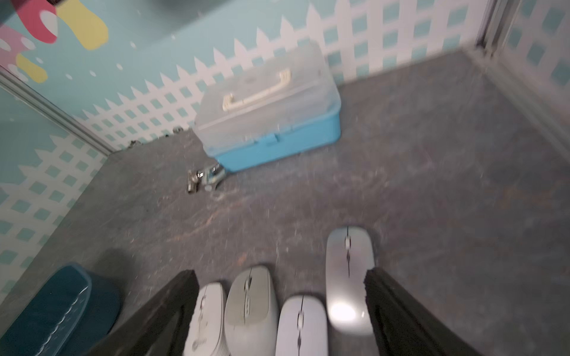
For the fingers to line up with the silver mouse located at column 348, row 277, the hand should shift 7.8 centimetres right.
Along the tool axis, the silver mouse located at column 348, row 277 sits beyond the tool tip by 9.6 centimetres.
The side-to-side move that centers the gripper on the grey mouse located at column 250, row 305 is 3.9 centimetres left.
From the end effector fingertips to the slim white mouse located at column 300, row 326 it is 17.5 centimetres.
The separation between the fingertips and the short white mouse located at column 206, row 317 measures 23.2 centimetres.
